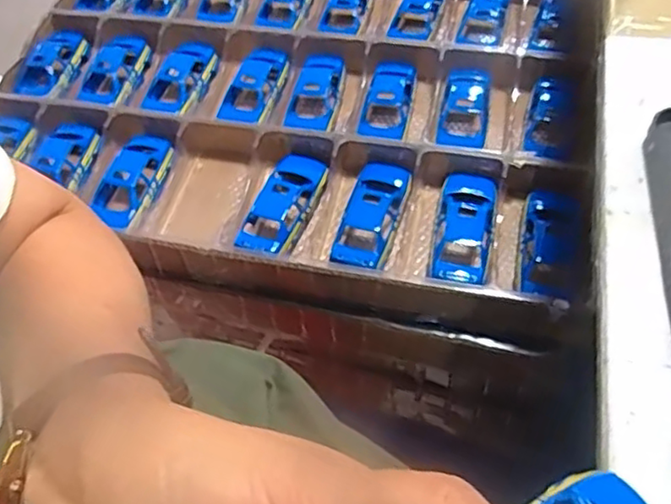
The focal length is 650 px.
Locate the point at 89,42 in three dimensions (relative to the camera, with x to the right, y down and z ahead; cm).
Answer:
(-29.8, -25.3, 78.4)

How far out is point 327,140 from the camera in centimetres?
62.5

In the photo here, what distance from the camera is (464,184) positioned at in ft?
2.013

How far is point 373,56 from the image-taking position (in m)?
0.713

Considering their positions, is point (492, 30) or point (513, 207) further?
point (492, 30)

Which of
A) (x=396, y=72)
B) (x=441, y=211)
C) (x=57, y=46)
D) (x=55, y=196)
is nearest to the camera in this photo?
(x=55, y=196)

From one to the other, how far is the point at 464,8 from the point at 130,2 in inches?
16.89

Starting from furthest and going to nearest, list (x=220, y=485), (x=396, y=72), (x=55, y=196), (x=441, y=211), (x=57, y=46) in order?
(x=57, y=46) → (x=396, y=72) → (x=441, y=211) → (x=55, y=196) → (x=220, y=485)

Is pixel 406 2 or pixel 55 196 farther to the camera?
pixel 406 2

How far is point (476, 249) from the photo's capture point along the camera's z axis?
579mm

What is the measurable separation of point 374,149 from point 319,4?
0.954ft

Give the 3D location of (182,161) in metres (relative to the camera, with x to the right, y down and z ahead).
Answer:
(-0.159, -0.093, 0.670)

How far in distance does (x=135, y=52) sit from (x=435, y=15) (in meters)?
0.357

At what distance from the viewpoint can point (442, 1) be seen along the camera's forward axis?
2.517 ft

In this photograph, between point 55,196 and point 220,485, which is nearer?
point 220,485

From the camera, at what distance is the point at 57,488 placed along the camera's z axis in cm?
16.4

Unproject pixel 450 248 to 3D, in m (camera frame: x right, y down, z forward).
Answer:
(0.104, -0.003, 0.586)

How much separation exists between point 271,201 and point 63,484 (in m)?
0.452

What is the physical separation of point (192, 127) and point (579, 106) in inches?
15.48

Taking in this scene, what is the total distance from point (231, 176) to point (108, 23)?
0.262 meters

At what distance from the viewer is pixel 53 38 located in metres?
0.770

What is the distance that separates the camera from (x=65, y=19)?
2.539 ft

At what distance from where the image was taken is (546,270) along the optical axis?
1.824ft
